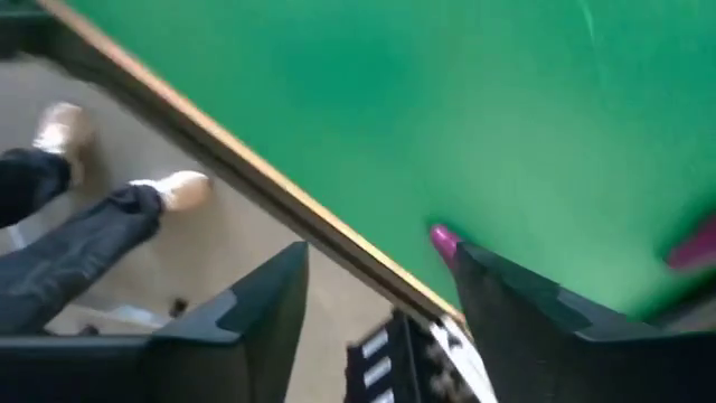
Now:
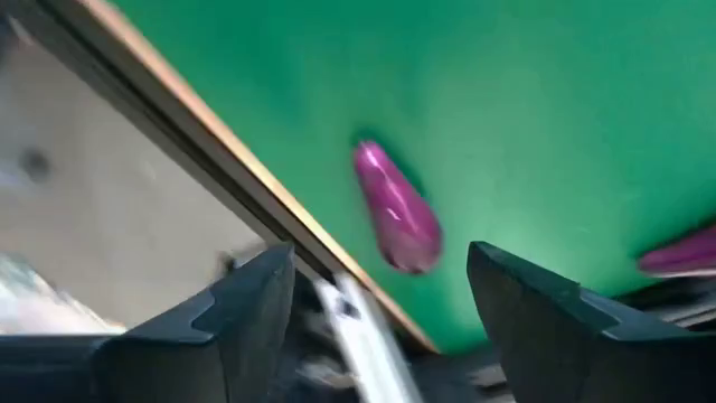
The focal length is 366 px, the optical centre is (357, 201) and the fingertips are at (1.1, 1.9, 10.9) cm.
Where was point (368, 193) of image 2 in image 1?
[443, 254]
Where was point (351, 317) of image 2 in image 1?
[457, 347]
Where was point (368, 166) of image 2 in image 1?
[441, 237]
